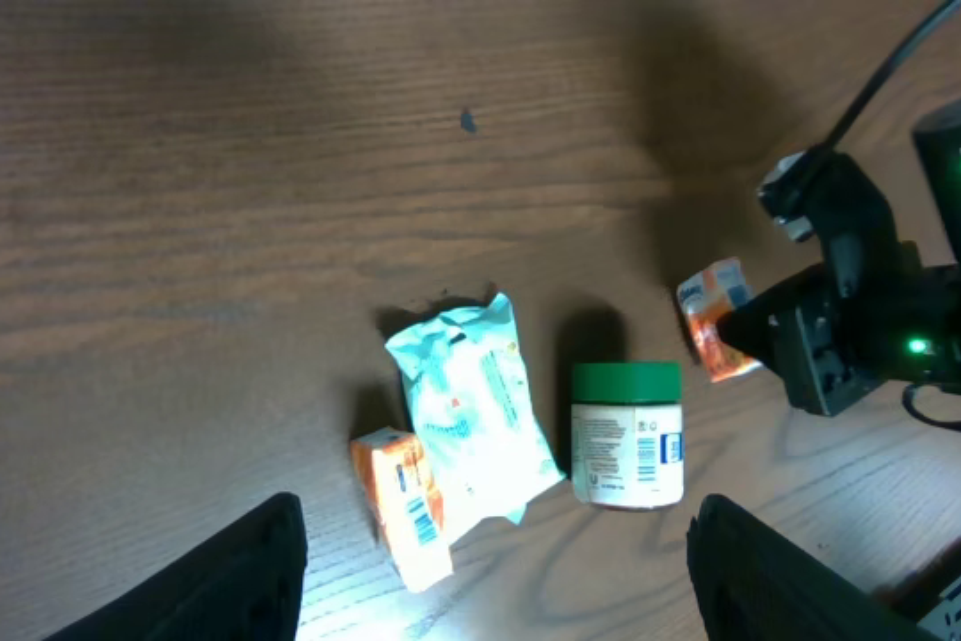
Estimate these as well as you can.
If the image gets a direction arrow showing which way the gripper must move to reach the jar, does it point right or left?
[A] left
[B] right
B

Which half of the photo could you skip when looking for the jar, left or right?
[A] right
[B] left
B

